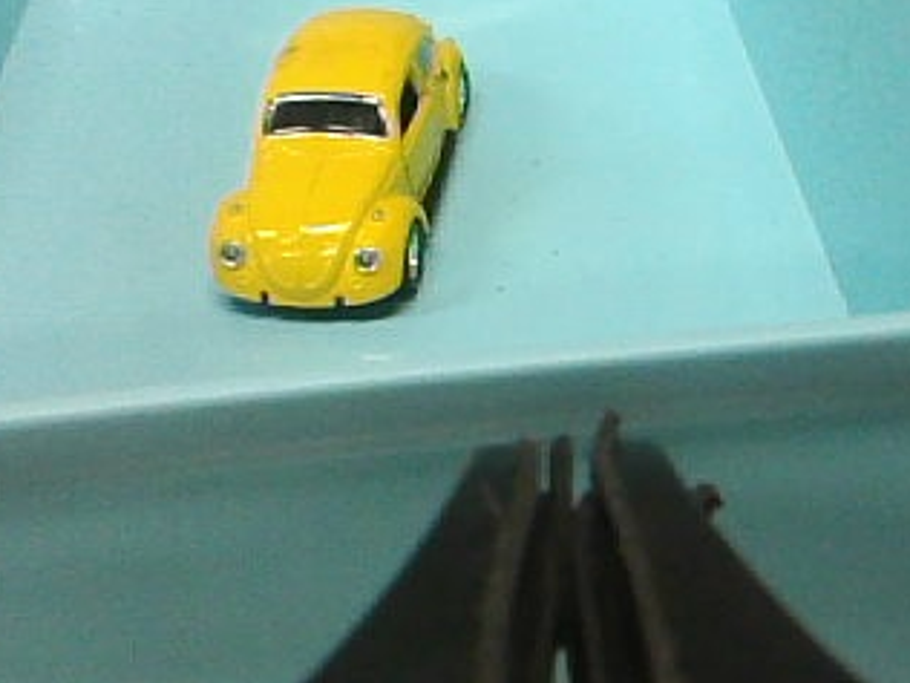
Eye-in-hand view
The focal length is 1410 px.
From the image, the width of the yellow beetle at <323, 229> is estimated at 43 millimetres.
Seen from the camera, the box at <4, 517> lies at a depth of 180 millimetres.
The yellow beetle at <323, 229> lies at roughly 319 millimetres from the camera.
